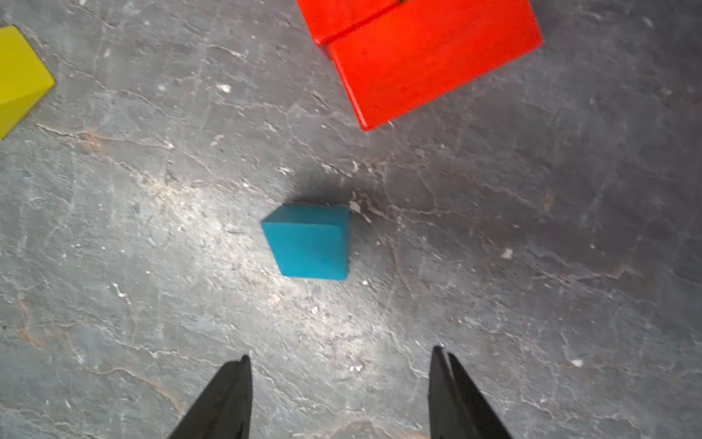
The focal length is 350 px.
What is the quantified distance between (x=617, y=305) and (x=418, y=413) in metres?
0.093

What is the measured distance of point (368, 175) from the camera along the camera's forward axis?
0.486ft

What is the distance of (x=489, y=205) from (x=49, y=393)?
23.1 cm

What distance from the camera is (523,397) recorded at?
0.166 m

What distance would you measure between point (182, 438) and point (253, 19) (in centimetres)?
13.4

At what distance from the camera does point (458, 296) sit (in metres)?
0.157

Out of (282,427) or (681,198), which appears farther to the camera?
(282,427)

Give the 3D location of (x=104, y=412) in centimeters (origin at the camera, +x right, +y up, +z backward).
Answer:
(-12.6, -9.1, -18.0)

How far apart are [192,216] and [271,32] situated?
0.269ft

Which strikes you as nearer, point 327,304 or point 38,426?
point 327,304

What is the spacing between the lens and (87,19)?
14.0 centimetres

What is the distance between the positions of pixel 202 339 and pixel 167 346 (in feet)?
0.060

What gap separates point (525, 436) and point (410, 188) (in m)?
0.115

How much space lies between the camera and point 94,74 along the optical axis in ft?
0.474

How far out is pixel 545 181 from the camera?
0.145 meters

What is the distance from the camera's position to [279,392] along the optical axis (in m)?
0.172

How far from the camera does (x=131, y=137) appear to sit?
149 mm

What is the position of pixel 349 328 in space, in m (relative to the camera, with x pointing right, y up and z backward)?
(-0.001, -0.045, -0.163)

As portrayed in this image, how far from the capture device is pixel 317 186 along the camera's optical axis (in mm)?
150

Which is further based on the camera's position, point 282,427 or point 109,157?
point 282,427

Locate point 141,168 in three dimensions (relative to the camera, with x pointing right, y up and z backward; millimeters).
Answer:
(-95, 22, -152)
